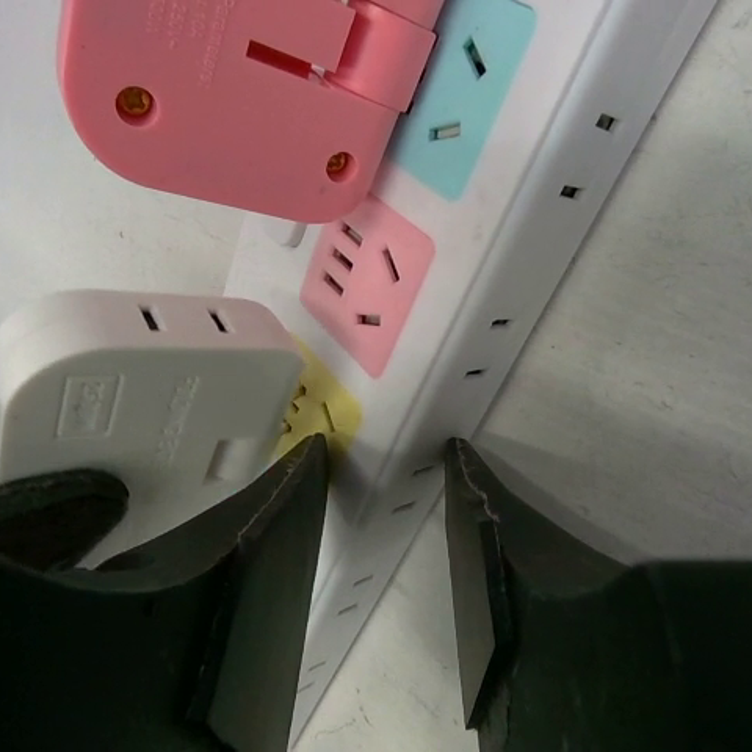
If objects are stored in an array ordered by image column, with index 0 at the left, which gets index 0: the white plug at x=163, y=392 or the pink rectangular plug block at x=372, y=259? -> the white plug
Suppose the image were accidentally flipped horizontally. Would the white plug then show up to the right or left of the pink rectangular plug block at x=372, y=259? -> right
